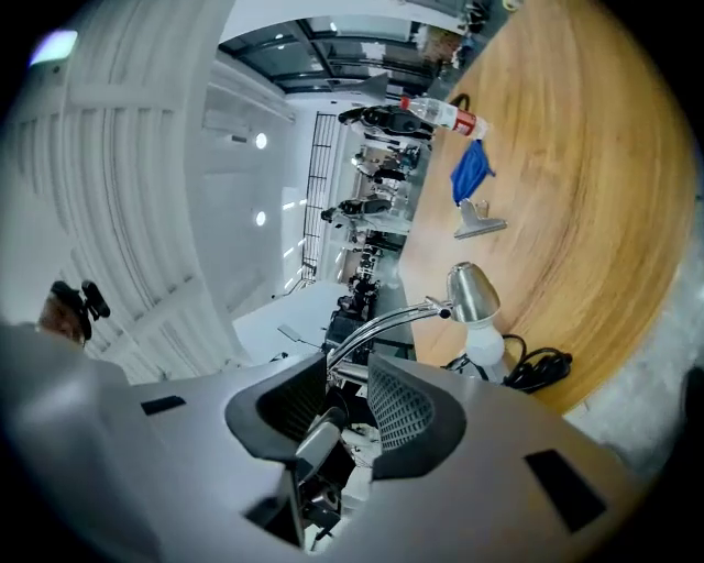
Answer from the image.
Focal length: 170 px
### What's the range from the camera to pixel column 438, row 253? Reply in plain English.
Roughly 0.50 m from the viewpoint.

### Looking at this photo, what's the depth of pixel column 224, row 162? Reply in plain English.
Looks like 3.00 m.

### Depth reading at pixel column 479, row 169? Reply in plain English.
That's 0.30 m.

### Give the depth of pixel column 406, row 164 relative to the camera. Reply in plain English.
Somewhere near 3.26 m.

